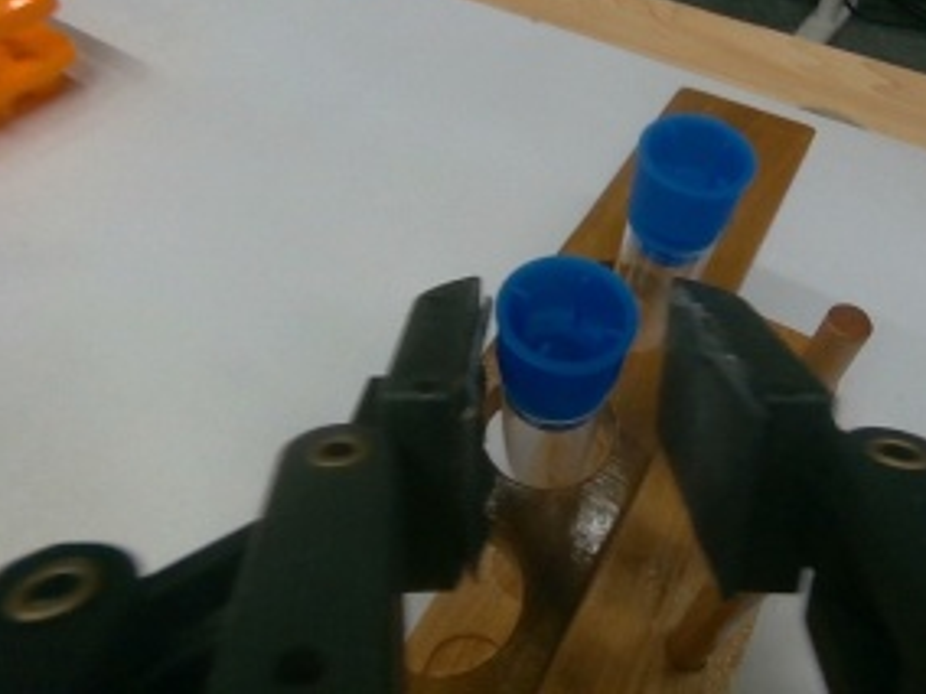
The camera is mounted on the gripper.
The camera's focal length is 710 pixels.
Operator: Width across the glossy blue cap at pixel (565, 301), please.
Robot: 14 millimetres.
